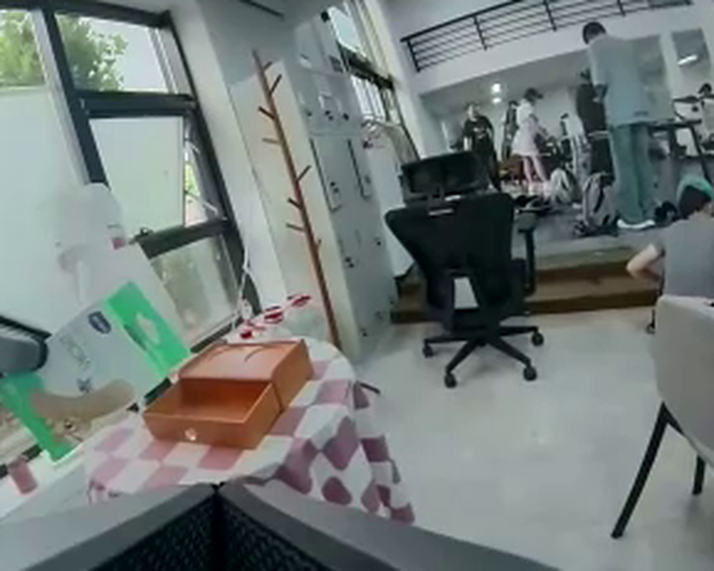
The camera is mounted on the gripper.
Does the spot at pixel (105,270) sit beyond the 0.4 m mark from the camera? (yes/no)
yes
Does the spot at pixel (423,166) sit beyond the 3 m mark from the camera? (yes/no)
no
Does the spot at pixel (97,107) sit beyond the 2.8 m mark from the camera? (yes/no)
no
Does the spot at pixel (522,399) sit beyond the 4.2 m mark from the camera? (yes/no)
no
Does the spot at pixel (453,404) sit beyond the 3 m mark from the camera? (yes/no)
no
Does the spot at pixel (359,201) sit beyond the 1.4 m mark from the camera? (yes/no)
yes
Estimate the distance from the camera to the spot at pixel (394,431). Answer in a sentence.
The spot at pixel (394,431) is at a depth of 1.64 m.
